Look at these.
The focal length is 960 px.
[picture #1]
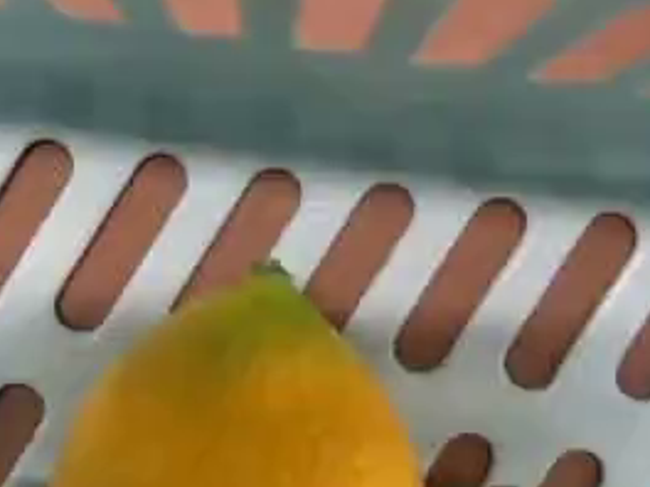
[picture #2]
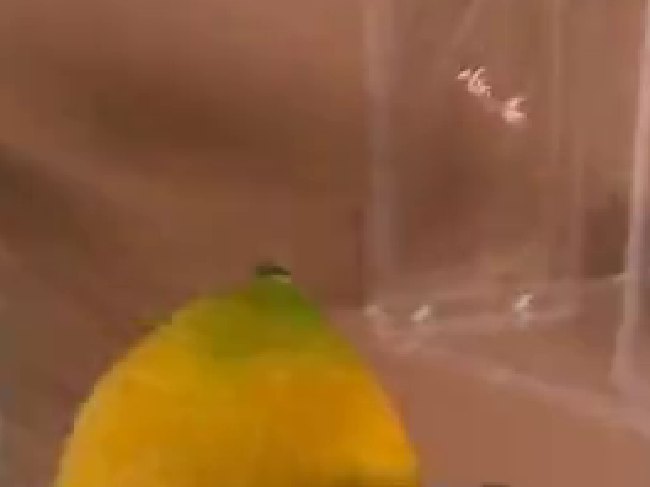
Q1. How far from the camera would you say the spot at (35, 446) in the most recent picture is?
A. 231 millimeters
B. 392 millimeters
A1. B

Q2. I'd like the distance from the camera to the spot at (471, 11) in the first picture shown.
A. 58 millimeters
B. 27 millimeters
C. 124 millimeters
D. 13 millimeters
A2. C

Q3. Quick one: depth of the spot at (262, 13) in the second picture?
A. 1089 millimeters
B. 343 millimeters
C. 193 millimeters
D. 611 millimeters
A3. B

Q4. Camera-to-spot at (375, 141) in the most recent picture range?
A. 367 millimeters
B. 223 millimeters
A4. A

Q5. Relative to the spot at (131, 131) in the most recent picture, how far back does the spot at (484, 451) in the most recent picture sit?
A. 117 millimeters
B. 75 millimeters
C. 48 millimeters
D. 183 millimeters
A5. B

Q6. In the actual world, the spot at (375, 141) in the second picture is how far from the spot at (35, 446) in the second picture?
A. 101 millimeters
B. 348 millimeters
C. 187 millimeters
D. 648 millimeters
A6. C

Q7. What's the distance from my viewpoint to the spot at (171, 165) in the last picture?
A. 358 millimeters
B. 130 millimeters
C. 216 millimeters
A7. A

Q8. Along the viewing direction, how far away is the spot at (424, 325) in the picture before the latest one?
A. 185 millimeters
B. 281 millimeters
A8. A

